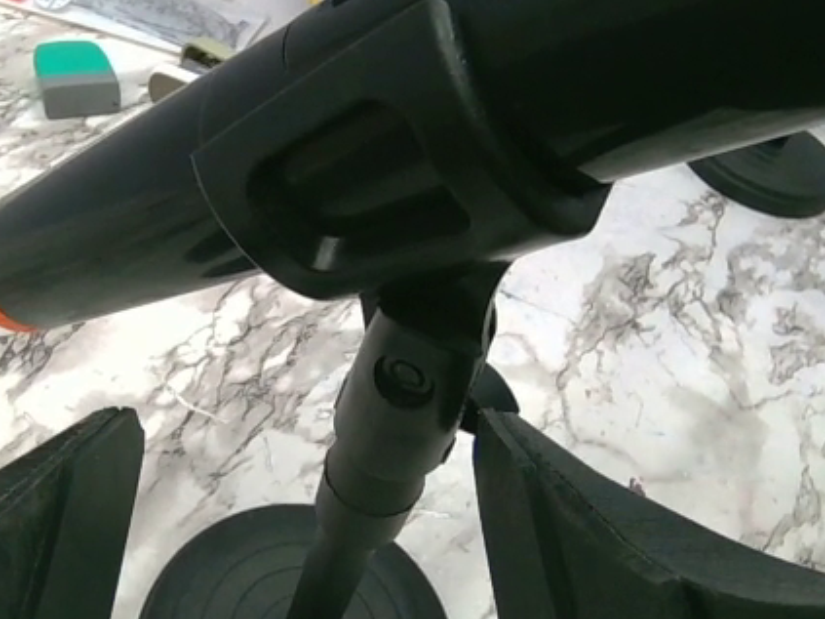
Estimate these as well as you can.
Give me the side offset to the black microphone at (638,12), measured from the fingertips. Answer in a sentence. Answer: The arm's lateral step to align the jaws with the black microphone at (638,12) is 3.6 cm to the right.
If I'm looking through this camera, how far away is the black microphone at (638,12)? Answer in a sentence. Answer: Along the camera's viewing axis, the black microphone at (638,12) is 7.3 cm out.
